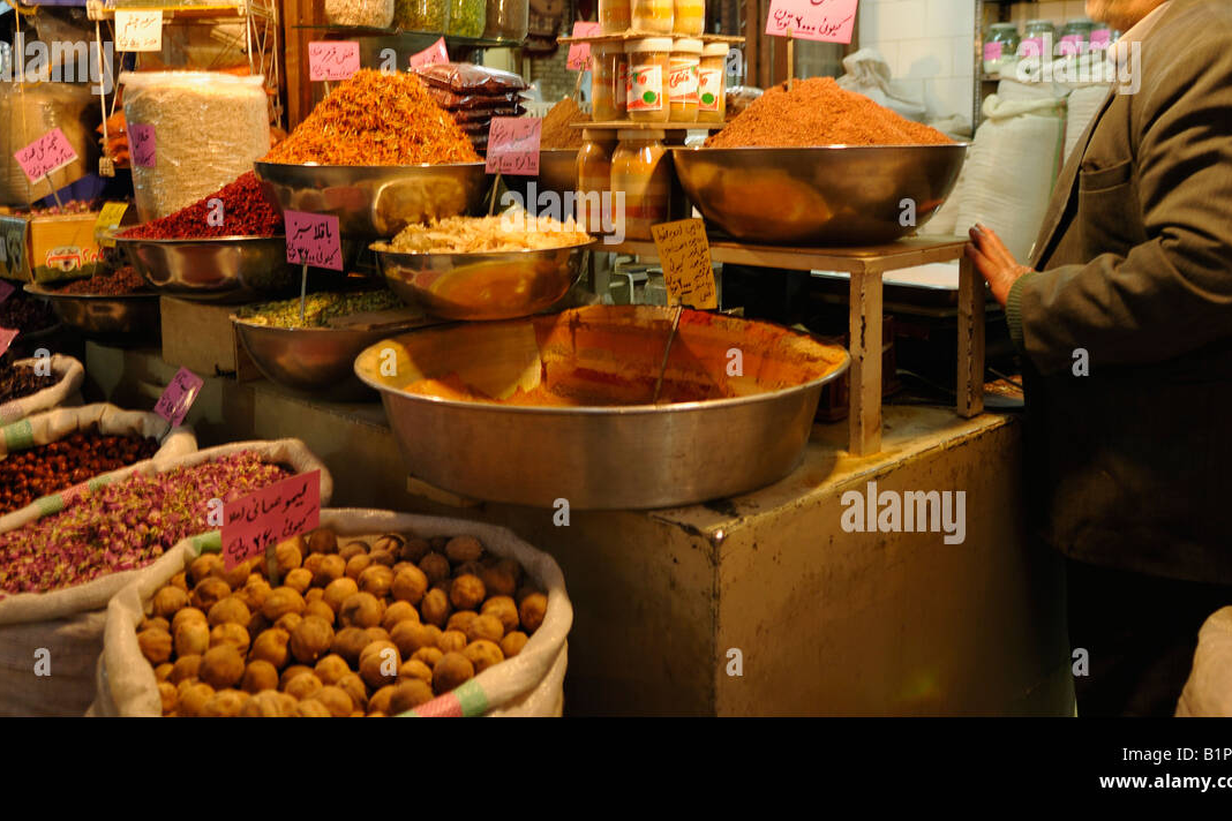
From the camera, how far is the open sack of nuts located at (346, 626)?
1: 146 centimetres
2: 246 centimetres
Answer:
1
